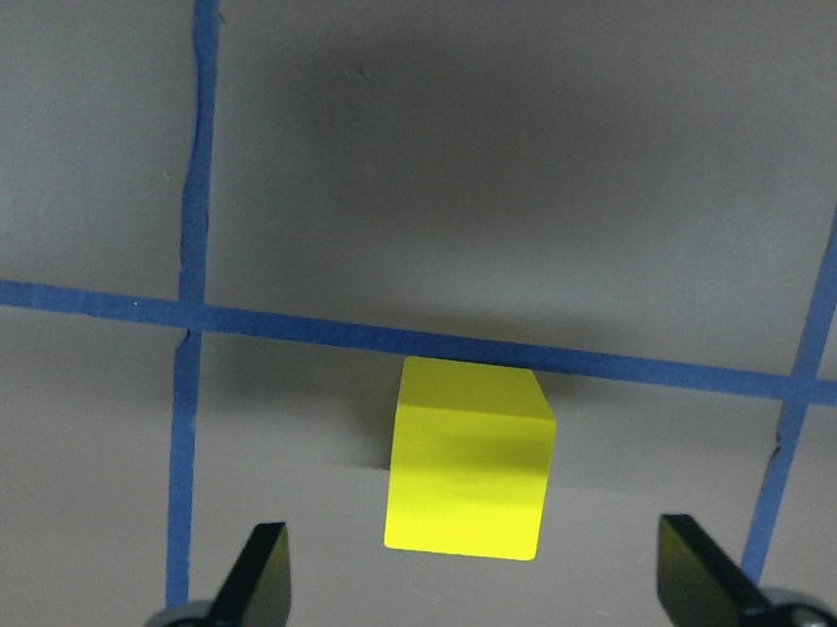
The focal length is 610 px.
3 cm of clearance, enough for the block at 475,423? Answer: No.
